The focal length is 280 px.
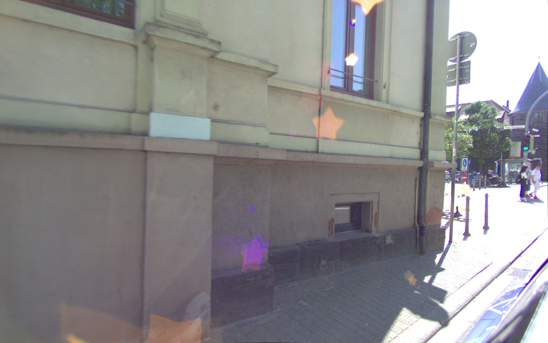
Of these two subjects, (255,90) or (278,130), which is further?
(278,130)

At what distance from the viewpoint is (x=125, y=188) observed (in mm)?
2035

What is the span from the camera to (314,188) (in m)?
3.68

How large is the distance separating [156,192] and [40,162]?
0.71 metres

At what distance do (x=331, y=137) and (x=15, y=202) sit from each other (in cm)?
325

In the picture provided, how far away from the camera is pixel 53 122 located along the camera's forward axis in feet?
6.38

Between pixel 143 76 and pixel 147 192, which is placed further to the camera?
pixel 143 76

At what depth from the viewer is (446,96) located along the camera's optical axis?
17.8 feet

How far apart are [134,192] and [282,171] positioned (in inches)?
69.8

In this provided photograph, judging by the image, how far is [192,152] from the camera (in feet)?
7.49

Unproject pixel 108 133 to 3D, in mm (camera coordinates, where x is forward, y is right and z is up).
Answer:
(2042, -1171, 242)

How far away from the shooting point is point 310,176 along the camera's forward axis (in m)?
3.67

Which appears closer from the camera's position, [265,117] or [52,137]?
[52,137]

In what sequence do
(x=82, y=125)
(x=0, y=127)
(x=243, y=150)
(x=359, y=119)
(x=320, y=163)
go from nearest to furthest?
(x=0, y=127) → (x=82, y=125) → (x=243, y=150) → (x=320, y=163) → (x=359, y=119)

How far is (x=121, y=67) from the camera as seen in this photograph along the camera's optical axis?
2.18 metres

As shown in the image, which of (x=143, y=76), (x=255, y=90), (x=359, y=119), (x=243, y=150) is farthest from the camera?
(x=359, y=119)

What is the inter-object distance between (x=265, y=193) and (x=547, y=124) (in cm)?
6416

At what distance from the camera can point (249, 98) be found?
2.77 metres

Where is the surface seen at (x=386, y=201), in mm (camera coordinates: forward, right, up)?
(4470, 1836, -503)

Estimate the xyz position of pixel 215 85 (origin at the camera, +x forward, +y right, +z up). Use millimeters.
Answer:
(2571, -501, 722)

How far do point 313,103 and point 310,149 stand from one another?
594 mm

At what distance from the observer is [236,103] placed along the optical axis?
2.70 metres

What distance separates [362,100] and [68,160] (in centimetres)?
351
